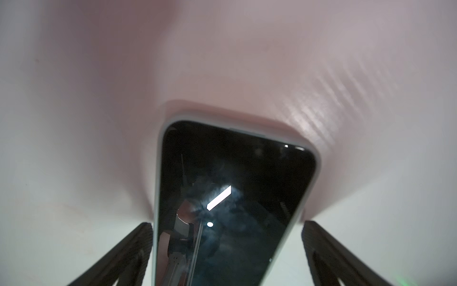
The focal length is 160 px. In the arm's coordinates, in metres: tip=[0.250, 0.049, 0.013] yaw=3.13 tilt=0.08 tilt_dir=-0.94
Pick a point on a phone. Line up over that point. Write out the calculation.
Phone: pixel (237, 172)
Where the gripper would land: (226, 231)
Gap right in the image ~ 0.005 m
Gap up in the image ~ 0.038 m
Image right, in the arm's axes = (cos(yaw), sin(yaw)) = (cos(3.13), sin(3.13)) = (-1.000, 0.012)
Image up, in the arm's axes = (-sin(yaw), cos(yaw)) = (-0.012, -1.000)
Move = gap right * image right + gap up * image up = 0.005 * (-1.000, 0.012) + 0.038 * (-0.012, -1.000) = (-0.005, -0.038) m
Target = tip + move = (0.250, 0.049) + (-0.005, -0.038) = (0.245, 0.011) m
Distance to move = sqrt((-0.005)**2 + (-0.038)**2) = 0.038 m
Lined up before moving (within 0.02 m)? 0.038 >= 0.02, so no
